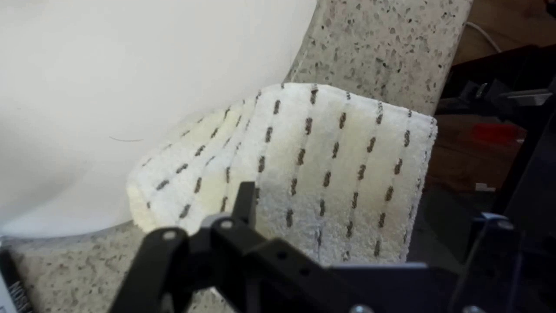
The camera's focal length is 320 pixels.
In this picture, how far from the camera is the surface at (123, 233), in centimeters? Approximately 20.5 centimeters.
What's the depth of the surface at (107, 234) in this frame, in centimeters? Around 20.6 centimeters.
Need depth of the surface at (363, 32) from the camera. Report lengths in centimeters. It's 20.5 centimeters away.
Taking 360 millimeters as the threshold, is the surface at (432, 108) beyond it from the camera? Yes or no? No
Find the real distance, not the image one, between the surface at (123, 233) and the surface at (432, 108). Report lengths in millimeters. About 219 millimeters.
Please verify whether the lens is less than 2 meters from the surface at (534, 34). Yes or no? Yes
